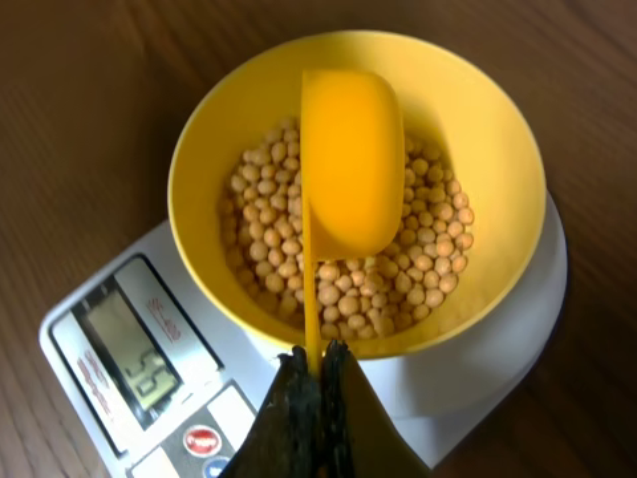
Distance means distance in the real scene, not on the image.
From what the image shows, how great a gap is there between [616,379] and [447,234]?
0.348 feet

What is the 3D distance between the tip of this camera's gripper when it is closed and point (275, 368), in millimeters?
82

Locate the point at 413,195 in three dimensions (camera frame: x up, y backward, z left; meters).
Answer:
(0.017, -0.173, -0.038)

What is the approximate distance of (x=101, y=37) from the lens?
27.8 cm

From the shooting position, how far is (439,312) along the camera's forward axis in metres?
0.150

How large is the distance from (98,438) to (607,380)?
21.9 cm

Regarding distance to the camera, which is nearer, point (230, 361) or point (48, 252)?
point (230, 361)

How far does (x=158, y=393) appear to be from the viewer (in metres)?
0.176

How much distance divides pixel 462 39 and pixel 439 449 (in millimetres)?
232

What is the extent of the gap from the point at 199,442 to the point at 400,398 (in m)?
0.080

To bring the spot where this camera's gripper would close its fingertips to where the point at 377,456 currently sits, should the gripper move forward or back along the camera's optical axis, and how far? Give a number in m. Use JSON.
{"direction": "back", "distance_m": 0.037}

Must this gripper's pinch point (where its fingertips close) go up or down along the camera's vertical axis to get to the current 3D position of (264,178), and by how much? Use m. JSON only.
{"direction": "up", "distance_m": 0.058}

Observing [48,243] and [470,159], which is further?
[48,243]

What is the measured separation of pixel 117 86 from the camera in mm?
261

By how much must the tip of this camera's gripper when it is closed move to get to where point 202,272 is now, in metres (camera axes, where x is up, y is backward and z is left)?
(0.024, -0.037, 0.033)

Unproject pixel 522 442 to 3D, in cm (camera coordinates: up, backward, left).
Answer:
(-8.6, -18.3, -8.6)

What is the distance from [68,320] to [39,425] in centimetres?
5.0

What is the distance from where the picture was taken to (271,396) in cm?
8.1

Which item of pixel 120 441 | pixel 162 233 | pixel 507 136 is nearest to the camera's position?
pixel 507 136

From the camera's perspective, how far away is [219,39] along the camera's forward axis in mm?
273

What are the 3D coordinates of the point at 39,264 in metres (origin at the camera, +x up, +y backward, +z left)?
(-0.013, -0.219, 0.146)

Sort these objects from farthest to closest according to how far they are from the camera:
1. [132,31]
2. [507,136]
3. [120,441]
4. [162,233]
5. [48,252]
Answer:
[132,31]
[48,252]
[162,233]
[120,441]
[507,136]

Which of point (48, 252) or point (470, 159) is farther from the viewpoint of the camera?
point (48, 252)

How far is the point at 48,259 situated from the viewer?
0.220 meters

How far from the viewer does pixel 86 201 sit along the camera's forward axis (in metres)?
0.232

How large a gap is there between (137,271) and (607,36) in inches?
11.83

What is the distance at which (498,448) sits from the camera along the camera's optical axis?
0.182 m
